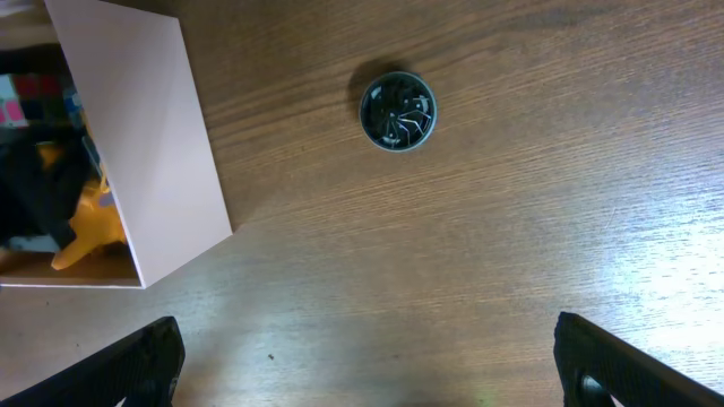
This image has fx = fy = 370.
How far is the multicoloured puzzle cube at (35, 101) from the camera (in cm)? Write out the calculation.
Real span ≈ 4.2 cm
Edge pixels: (35, 75), (35, 124)
Apparent span = 124 - 75 = 49 px
Depth = focal length · real span / apparent span = 370 · 4.2 / 49 = 31.7 cm
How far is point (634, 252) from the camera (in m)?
0.26
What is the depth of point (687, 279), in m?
0.25
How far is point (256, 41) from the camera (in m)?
0.28
